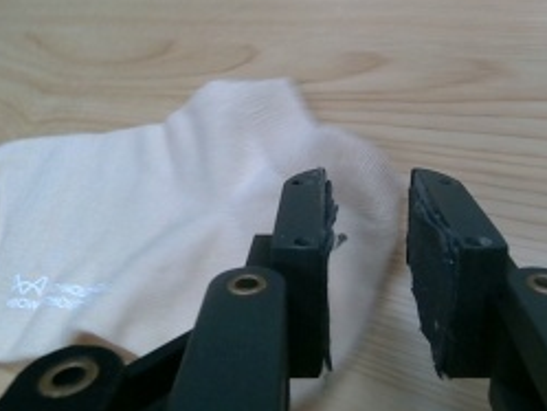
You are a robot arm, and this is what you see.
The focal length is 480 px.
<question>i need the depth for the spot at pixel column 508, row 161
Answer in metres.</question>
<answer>That's 0.12 metres.</answer>
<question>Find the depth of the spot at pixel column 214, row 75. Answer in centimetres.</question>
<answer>Around 18 centimetres.</answer>
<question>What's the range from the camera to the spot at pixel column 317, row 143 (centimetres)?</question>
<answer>It's roughly 14 centimetres from the lens.</answer>
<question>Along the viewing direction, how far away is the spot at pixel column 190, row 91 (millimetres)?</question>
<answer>Roughly 181 millimetres from the viewpoint.</answer>
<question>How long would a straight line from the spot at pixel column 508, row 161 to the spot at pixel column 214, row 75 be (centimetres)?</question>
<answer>About 11 centimetres.</answer>
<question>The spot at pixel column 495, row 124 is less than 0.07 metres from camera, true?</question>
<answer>no</answer>
